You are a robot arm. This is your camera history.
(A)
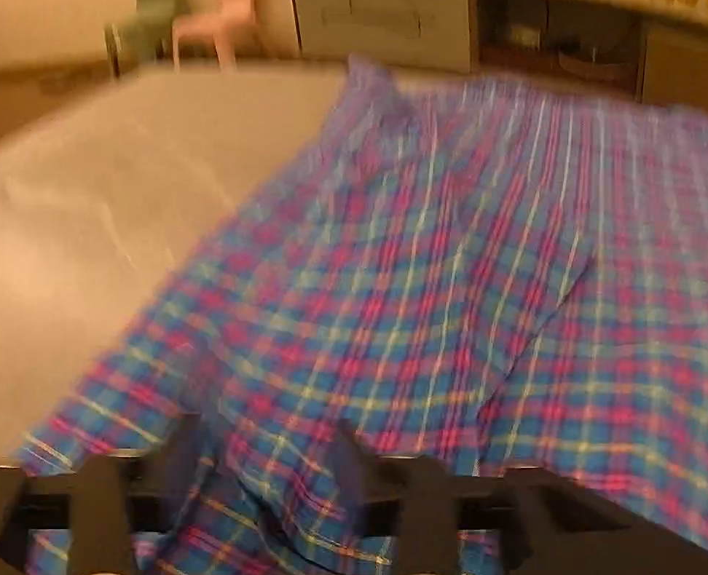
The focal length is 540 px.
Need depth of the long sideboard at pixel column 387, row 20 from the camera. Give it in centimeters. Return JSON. {"answer_cm": 145.1}
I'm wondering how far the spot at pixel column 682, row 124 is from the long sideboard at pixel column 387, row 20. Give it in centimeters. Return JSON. {"answer_cm": 123.7}
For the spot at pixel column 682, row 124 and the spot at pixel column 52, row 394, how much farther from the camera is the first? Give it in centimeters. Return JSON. {"answer_cm": 17.6}
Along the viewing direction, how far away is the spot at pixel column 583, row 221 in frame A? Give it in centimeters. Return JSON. {"answer_cm": 28.8}
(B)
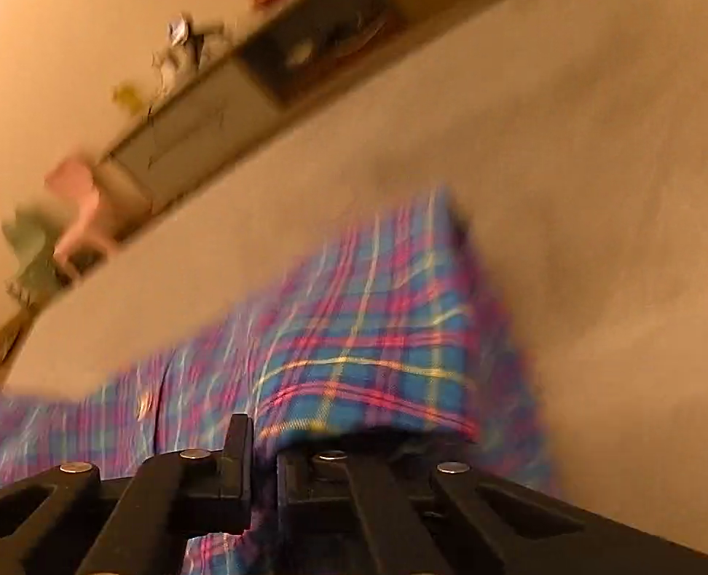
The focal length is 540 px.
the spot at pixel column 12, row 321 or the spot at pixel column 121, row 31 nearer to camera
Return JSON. {"answer": "spot at pixel column 121, row 31"}
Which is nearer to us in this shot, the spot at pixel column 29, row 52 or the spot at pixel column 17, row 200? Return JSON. {"answer": "spot at pixel column 29, row 52"}
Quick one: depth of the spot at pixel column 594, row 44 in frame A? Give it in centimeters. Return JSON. {"answer_cm": 136.4}
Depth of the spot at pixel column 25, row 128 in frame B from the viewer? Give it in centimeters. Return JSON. {"answer_cm": 187.0}
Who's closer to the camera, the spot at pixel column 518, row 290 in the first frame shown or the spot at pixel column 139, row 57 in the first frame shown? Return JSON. {"answer": "spot at pixel column 518, row 290 in the first frame shown"}
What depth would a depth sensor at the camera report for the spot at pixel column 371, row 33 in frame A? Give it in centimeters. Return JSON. {"answer_cm": 150.2}
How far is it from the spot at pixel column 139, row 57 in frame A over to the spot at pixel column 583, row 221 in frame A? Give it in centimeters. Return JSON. {"answer_cm": 225.5}
